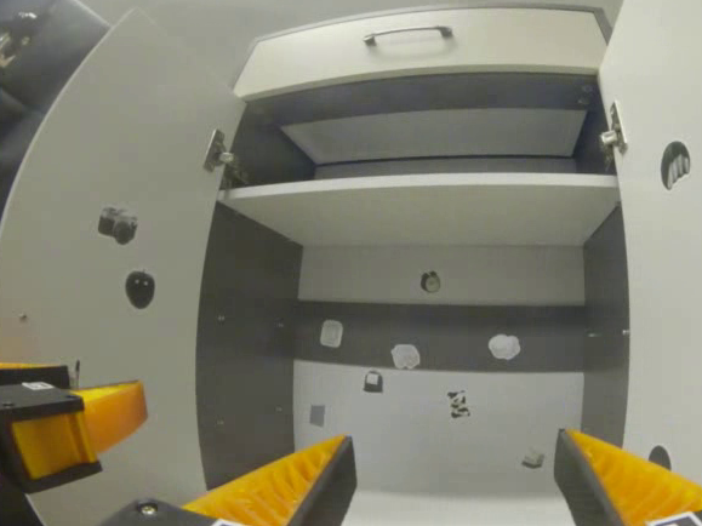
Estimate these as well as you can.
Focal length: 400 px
(1) What is the depth value of the spot at (170, 135)? Roughly is fine.
Solution: 35 cm.
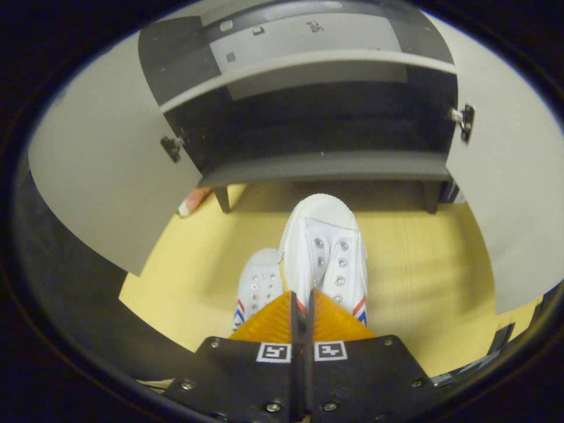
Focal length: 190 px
(2) What is the depth value of the spot at (282, 124)? Roughly is fine.
Solution: 49 cm.
